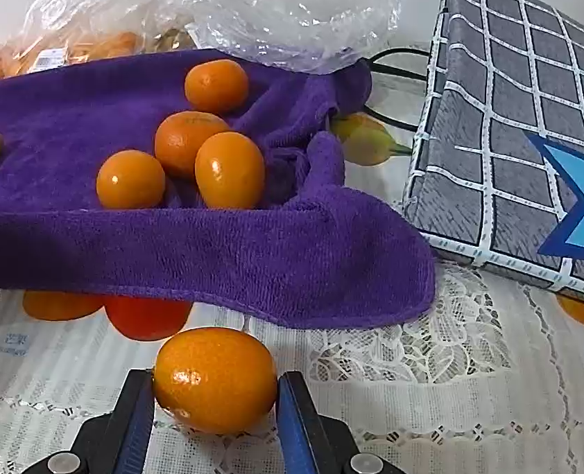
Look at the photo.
Question: Need depth of the point at column 222, row 222 from the camera. Reply in plain English.
Answer: The point at column 222, row 222 sits about 148 millimeters away.

Question: Of the point at column 256, row 249 and the point at column 520, row 93, which one is farther from the camera? Reply in plain English.
Answer: The farther one is the point at column 520, row 93.

Question: Let me check the distance from the point at column 317, row 457 to the point at column 498, row 118. Reply in plain English.
Answer: Roughly 240 millimeters in a straight line.

Question: Give me the direct distance from the point at column 256, row 249 to the point at column 520, row 93. Reply in plain English.
Answer: About 230 millimeters, straight-line.

Question: Work out how far the point at column 294, row 86 is from the camera's viewpoint. Reply in plain English.
Answer: Somewhere near 264 millimeters.

Question: What is the distance between the camera and the point at column 498, row 118? Reply in plain English.
Answer: The point at column 498, row 118 sits about 244 millimeters away.

Question: For the point at column 317, row 457 and the point at column 6, row 173, whose distance to the camera is larger? Reply in plain English.
Answer: My answer is the point at column 6, row 173.

Question: Calculate the distance from the point at column 222, row 222 to the point at column 6, row 173. Reply in plain English.
Answer: 195 millimeters

